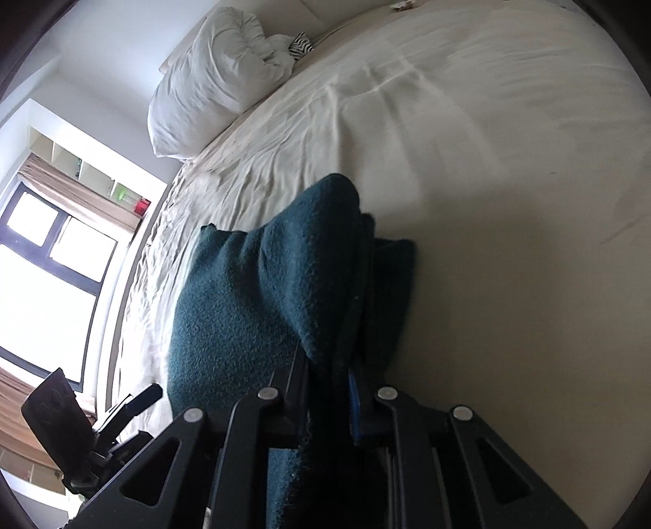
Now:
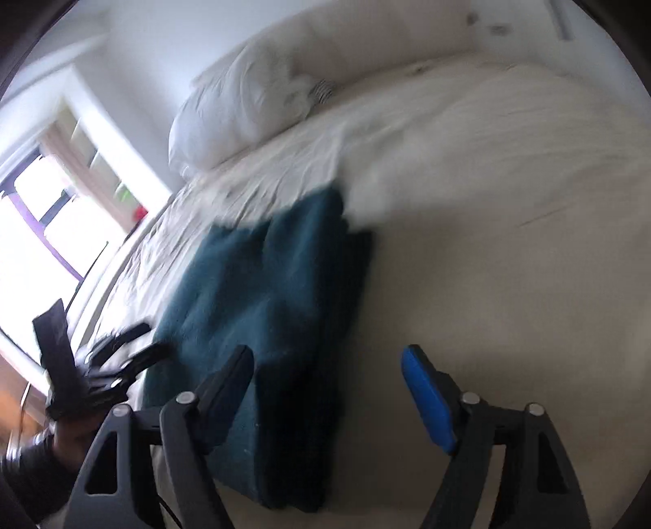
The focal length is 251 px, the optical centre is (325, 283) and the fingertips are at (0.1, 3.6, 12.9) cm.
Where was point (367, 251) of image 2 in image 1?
[411, 267]
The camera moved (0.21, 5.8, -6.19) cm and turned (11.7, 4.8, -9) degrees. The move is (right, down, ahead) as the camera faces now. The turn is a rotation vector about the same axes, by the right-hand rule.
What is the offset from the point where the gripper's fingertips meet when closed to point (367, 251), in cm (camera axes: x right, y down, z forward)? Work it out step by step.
Same point in image 1: (411, 267)
Lens distortion: small
Without the rotation = (411, 267) rotated by (-11.7, -4.8, 9) degrees = (386, 330)
Disparity in y = 330 - 251 = 79 px
Pixels from centre = 330 - 283 = 47 px
Depth = (focal length × move down - pixels from centre × move ahead) / disparity = (251 × 5.8 - 47 × (-6.19)) / 79 = (1455.8 - (-290.93)) / 79 = 1746.73 / 79 = 22.1 cm
Right of the camera = (x - centre x) × depth / focal length = (367 - 325) × 22.1 / 251 = 3.7 cm
Down from the camera = (y - centre y) × depth / focal length = (251 - 283) × 22.1 / 251 = -2.8 cm
From the fingertips = (right, down, depth) - fingertips = (3.7, -2.8, 22.1) - (0.1, 3.6, 12.9) = (3.6, -6.4, 9.2) cm
If I closed now, would that point be between the fingertips? no
